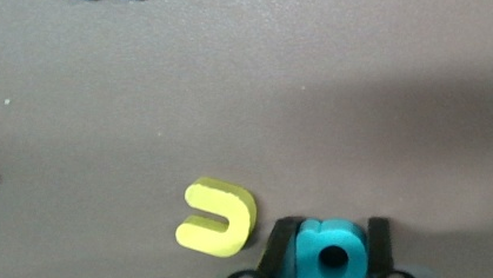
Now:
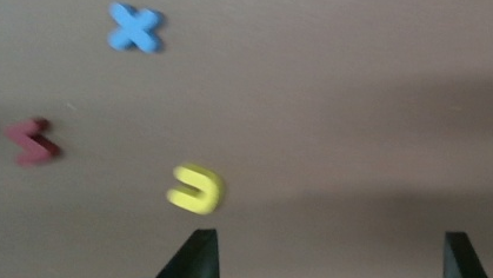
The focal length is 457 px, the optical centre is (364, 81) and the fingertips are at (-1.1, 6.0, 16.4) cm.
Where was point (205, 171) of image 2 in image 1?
[231, 188]
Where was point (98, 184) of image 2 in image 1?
[63, 224]
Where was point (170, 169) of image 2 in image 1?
[177, 189]
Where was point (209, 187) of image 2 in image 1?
[238, 213]
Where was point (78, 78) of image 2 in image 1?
[18, 51]
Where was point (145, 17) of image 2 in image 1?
out of view
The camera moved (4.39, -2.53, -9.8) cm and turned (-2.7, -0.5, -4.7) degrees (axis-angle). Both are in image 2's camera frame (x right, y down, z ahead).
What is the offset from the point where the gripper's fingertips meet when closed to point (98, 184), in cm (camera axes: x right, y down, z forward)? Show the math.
Same point in image 1: (63, 224)
Lens distortion: small
Corrected for the turn = (63, 224) rotated by (2.7, 0.5, 4.7) degrees = (63, 176)
Shift in x = 63 - 98 = -35 px
Pixels from centre = 63 - 364 = -301 px
Depth = (focal length × move right - pixels from centre × move ahead) / shift = (457 × 4.39 - (-301) × (-9.8)) / (-35) = (2006.23 - 2949.8) / (-35) = -943.57 / (-35) = 27.0 cm
Right of the camera = (x - centre x) × depth / focal length = (98 - 364) × 27.0 / 457 = -15.7 cm
Down from the camera = (y - centre y) × depth / focal length = (184 - 81) × 27.0 / 457 = 6.1 cm
From the fingertips = (right, down, depth) - fingertips = (-15.7, 6.1, 27.0) - (-1.1, 6.0, 16.4) = (-14.6, 0.1, 10.6) cm
If I closed now, would that point be between the fingertips? no
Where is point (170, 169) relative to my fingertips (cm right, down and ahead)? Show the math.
Same point in image 1: (177, 189)
Lens distortion: small
Corrected for the turn = (177, 189) rotated by (2.7, 0.5, 4.7) degrees = (176, 151)
Shift in y = 151 - 169 = -18 px
Pixels from centre = 151 - 81 = 70 px
Depth = (focal length × move down - pixels from centre × move ahead) / shift = (457 × (-2.53) - 70 × (-9.8)) / (-18) = (-1156.21 - (-686)) / (-18) = -470.21 / (-18) = 26.1 cm
Right of the camera = (x - centre x) × depth / focal length = (170 - 364) × 26.1 / 457 = -11.1 cm
Down from the camera = (y - centre y) × depth / focal length = (169 - 81) × 26.1 / 457 = 5.0 cm
From the fingertips = (right, down, depth) - fingertips = (-11.1, 5.0, 26.1) - (-1.1, 6.0, 16.4) = (-10.0, -1.0, 9.7) cm
If I closed now, would that point be between the fingertips? no
